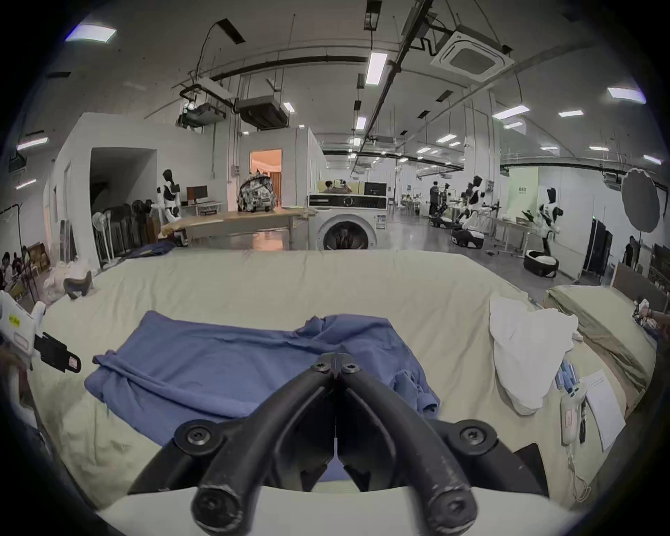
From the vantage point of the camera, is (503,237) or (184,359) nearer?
(184,359)

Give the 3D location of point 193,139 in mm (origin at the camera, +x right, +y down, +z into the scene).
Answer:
(-4171, -3790, 4051)

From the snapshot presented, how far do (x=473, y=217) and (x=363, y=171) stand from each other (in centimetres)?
512.4

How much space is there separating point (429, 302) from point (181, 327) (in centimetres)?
64.5

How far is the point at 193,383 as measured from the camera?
0.805ft

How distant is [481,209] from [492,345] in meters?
4.229

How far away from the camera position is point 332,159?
7.396 m

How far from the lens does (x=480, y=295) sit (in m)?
0.533

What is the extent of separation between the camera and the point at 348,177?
7.531 m

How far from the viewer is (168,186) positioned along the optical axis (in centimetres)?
261.8

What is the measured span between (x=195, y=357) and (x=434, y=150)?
359.28 inches

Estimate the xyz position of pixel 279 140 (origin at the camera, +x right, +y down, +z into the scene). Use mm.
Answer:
(-1787, -4111, 5384)

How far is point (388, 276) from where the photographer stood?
0.677 m

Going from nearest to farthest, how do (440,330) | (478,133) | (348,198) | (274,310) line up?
(440,330) → (274,310) → (348,198) → (478,133)

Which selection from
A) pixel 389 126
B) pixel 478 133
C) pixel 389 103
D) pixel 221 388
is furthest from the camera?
pixel 389 126

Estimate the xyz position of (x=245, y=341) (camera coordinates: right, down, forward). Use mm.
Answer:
(-181, 148, 357)

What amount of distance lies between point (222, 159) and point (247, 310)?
645.5cm

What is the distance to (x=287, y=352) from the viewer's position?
0.342m

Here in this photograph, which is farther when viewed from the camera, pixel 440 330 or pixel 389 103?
pixel 389 103

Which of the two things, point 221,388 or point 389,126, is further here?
point 389,126

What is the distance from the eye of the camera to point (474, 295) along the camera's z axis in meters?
0.536

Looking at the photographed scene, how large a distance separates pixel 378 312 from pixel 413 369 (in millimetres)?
194

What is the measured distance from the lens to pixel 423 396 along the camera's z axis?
0.237 m
